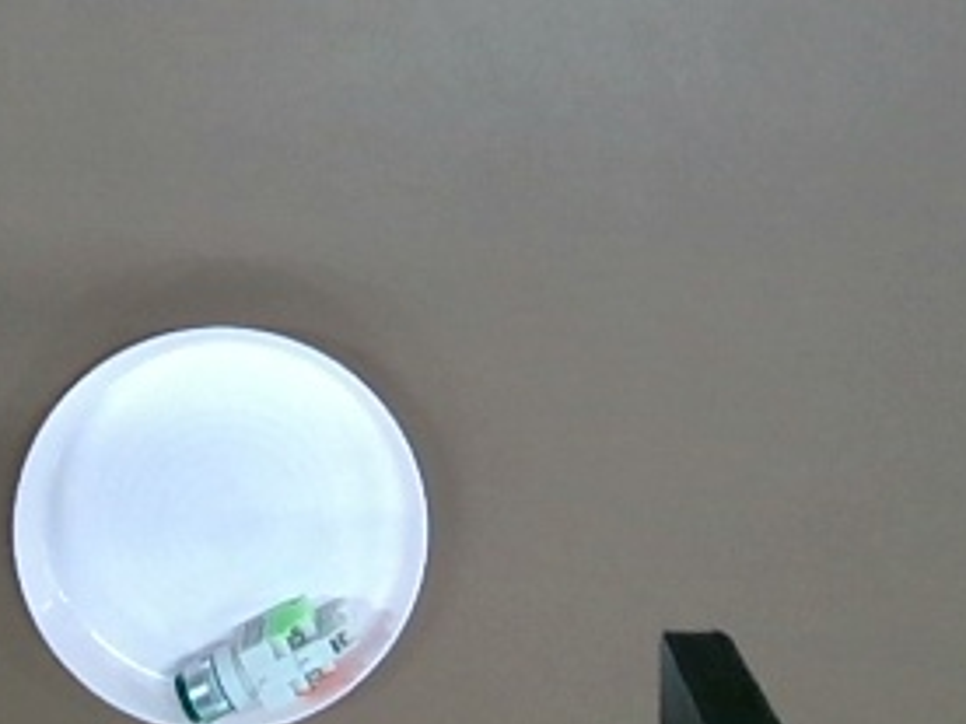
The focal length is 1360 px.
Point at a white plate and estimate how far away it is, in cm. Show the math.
Position in the image: (222, 515)
Endpoints: (12, 531), (428, 531)
Apparent size = 428 - 12 = 416 px
Real size ≈ 18.6 cm
Depth = focal length × real size / apparent size = 1360 × 18.6 / 416 = 60.8 cm
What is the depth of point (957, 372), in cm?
62.8
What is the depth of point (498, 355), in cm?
62.2
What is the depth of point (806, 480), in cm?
62.8
